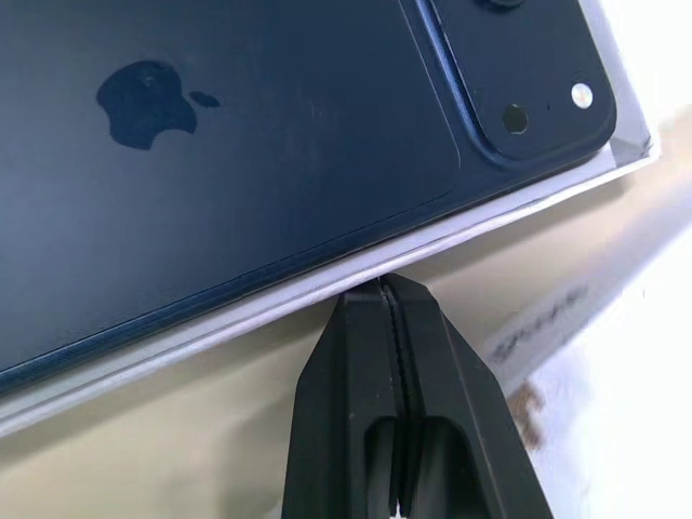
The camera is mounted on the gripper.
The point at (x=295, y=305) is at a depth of 8.4 cm.
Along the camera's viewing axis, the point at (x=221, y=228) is 7.7 cm out.
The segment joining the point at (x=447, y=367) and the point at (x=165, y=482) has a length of 7.0 cm.
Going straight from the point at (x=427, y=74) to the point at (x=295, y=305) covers 5.5 cm.
